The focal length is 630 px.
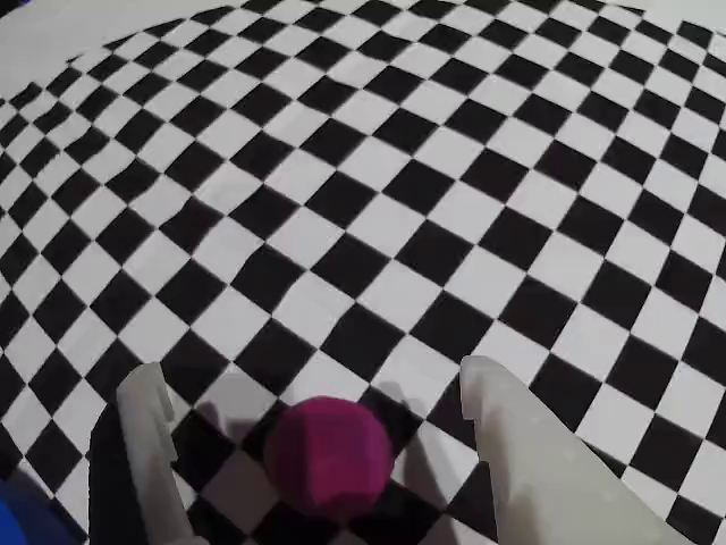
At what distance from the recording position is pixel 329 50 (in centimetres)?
26.6

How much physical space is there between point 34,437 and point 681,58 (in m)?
0.328

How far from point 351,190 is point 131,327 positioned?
94mm

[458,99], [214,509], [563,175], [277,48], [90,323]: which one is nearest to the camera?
[214,509]

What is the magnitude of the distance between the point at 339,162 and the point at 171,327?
87 mm

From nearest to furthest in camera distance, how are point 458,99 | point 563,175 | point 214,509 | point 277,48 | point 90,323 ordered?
point 214,509, point 90,323, point 563,175, point 458,99, point 277,48

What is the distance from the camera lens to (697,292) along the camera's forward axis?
0.648 ft

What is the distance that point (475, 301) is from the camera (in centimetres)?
19.8

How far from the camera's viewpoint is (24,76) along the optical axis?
279mm

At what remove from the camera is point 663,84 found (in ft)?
0.836

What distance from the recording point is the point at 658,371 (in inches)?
7.20

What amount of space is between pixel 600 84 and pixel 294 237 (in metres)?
0.148

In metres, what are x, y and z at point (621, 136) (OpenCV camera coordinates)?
(0.087, -0.053, 0.236)

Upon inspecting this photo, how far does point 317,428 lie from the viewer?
15.0cm

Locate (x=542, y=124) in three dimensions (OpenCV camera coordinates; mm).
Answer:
(54, -57, 239)

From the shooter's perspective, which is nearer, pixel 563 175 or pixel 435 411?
pixel 435 411

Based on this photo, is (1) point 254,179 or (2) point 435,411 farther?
(1) point 254,179

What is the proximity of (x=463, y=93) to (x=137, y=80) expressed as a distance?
15.6 centimetres

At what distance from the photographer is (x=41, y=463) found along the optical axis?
0.168 meters

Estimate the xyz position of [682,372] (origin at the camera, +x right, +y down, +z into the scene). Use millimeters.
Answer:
(89, 34, 182)

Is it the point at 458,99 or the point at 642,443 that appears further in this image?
the point at 458,99

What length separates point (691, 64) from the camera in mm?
264

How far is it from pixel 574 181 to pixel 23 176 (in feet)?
0.800
